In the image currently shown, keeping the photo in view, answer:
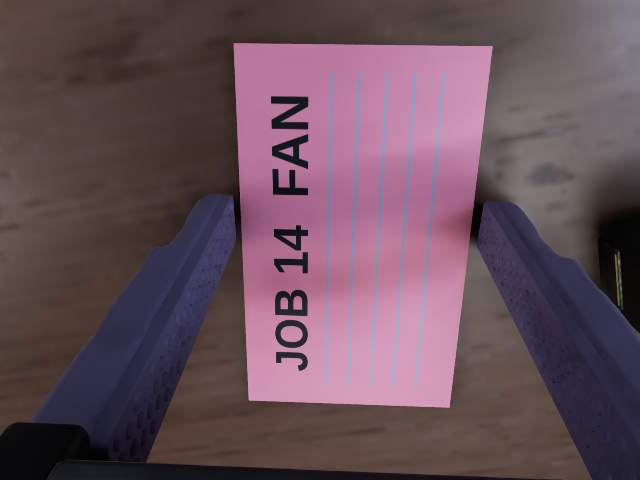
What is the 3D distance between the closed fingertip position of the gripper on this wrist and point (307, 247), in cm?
1.9

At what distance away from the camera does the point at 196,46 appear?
152 millimetres

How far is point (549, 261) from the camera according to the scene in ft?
0.412

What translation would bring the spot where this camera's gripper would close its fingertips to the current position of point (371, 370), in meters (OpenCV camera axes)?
(0.007, 0.054, 0.018)

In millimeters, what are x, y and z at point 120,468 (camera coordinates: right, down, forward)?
(-24, 28, 61)

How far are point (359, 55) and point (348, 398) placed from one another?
0.122 meters

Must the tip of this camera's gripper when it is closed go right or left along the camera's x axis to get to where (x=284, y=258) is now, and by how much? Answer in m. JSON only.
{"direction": "left", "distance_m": 0.024}

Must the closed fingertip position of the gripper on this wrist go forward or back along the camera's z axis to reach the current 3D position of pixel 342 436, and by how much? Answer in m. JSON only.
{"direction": "forward", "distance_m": 0.032}

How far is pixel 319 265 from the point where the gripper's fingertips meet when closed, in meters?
0.020

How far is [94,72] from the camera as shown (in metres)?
0.156

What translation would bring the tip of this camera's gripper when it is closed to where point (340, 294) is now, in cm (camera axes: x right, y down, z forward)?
(-0.5, 2.5, 0.8)

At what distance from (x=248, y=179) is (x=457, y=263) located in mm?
75

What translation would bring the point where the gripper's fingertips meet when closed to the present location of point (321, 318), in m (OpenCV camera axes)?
(-0.012, 0.034, 0.012)

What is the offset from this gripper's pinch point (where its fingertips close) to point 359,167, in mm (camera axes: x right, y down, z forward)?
(0, -17, -7)

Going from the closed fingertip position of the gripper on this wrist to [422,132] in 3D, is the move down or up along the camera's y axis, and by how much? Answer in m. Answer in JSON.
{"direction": "up", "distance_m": 0.027}

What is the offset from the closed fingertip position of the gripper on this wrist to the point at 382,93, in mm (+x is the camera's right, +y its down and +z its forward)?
(7, -38, -15)

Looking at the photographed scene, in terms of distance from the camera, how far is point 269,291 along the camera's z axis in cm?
17.6

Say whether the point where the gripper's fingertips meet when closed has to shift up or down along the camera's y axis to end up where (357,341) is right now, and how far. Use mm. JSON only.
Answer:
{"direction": "down", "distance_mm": 43}

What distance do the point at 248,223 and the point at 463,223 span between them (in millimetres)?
71

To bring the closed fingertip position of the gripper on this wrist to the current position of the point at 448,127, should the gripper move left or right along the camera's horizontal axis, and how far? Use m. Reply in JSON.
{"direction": "right", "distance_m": 0.027}
